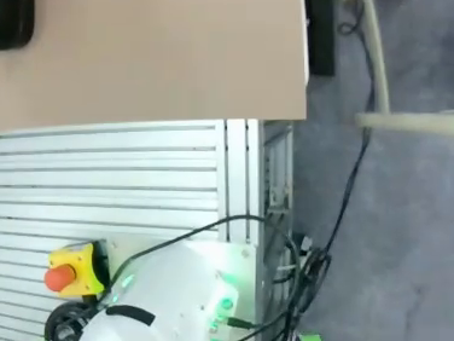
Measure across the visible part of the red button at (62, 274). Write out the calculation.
True span ~ 4.9 cm
Edge pixels: (47, 286), (72, 267)
Span in the image = sqrt((72 - 47)**2 + (286 - 267)**2) = 31 px
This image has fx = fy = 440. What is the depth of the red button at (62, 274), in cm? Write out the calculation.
Distance from the camera = focal length * true span / span in the image = 440 * 4.9 / 31 = 69.5 cm
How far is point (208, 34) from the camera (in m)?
0.45
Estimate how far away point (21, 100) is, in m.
0.55
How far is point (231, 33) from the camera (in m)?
0.44
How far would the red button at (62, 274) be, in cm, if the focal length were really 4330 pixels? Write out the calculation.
Distance from the camera = focal length * true span / span in the image = 4330 * 4.9 / 31 = 684.4 cm
